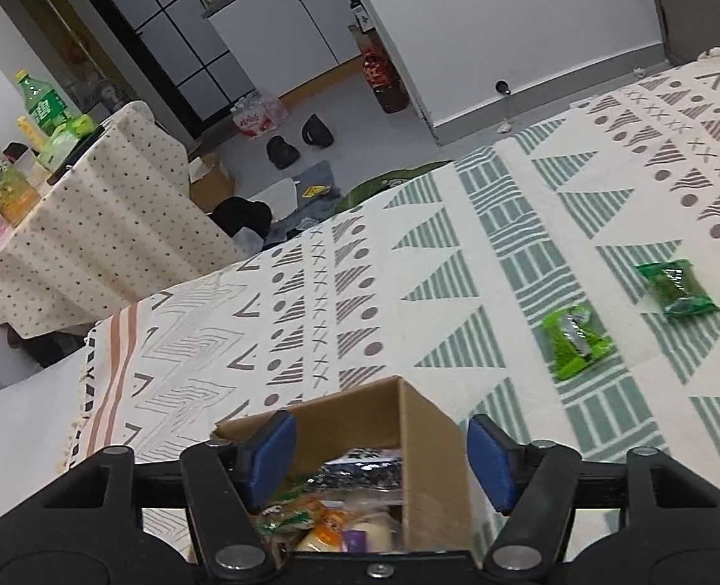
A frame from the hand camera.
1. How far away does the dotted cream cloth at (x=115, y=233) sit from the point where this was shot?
That's 76.4 centimeters.
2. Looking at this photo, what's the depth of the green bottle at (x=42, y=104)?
I'd estimate 76.3 centimeters.
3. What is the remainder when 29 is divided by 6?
The remainder is 5.
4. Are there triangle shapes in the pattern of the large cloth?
Yes, the large cloth has striped triangles on it.
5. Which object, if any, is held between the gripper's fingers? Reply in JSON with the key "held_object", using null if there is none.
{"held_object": null}
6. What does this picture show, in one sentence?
A two-fingered gripper is over a patterned cloth with a cardboard box of packaged items and two small green packets, with a cluttered room behind.
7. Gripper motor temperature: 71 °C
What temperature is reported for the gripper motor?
The gripper motor temperature is reported as 71 °C.
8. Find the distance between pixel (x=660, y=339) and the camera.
It's roughly 28.1 centimeters from the lens.
